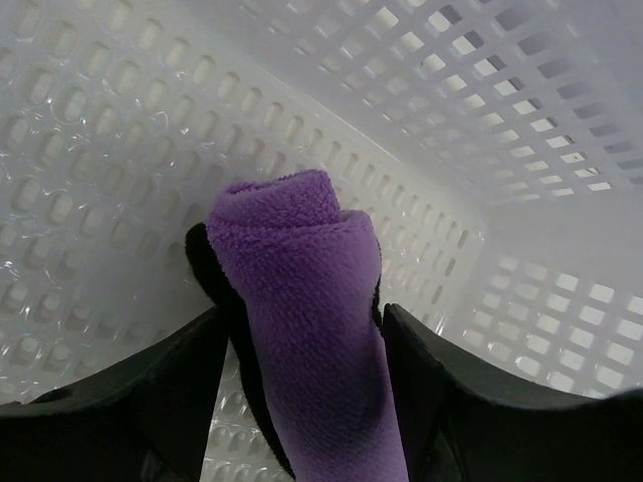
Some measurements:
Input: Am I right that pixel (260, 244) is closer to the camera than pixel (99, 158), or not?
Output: yes
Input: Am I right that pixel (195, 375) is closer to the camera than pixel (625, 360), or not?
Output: yes
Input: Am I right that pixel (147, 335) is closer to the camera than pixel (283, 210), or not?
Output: no
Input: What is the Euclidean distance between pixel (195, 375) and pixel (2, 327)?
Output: 68 mm or so.
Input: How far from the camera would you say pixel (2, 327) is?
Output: I'd say 122 mm.
